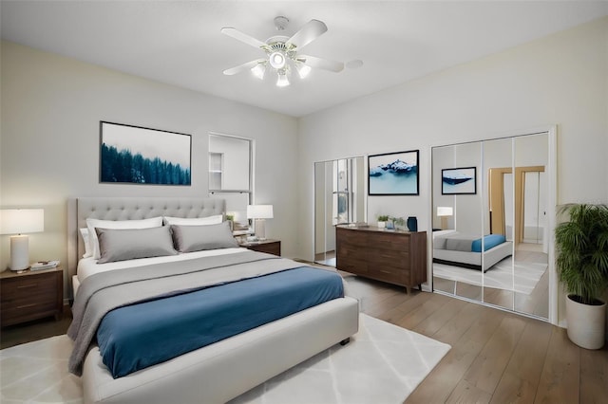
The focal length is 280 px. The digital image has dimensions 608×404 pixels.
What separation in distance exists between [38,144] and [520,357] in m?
5.17

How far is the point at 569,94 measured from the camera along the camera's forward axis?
2.78m

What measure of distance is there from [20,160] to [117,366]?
9.66ft

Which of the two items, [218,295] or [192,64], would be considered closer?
[218,295]

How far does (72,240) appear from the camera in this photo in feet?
10.7

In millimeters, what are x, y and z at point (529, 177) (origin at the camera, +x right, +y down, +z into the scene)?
(2456, -264, 3041)

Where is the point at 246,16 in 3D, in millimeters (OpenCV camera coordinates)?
(-526, -1701, 2559)

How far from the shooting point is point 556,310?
9.29 feet

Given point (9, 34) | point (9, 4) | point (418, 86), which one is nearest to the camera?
point (9, 4)

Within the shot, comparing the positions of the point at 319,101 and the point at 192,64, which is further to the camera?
the point at 319,101

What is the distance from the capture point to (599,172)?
2.61 m

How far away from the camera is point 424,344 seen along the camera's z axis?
2.46 m

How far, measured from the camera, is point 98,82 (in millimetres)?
3498

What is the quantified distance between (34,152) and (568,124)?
5.65 meters

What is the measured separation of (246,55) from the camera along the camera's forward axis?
326cm

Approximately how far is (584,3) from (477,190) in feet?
6.26

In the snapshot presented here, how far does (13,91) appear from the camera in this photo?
2.98 meters

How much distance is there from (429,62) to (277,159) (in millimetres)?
2999

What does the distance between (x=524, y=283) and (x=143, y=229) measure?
4336 mm

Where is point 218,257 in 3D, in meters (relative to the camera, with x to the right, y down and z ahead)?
(-0.91, 0.59, 2.97)

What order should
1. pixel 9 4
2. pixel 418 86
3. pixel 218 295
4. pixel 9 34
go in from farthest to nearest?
pixel 418 86
pixel 9 34
pixel 9 4
pixel 218 295

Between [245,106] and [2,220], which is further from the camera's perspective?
[245,106]

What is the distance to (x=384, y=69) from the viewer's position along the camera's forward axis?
143 inches
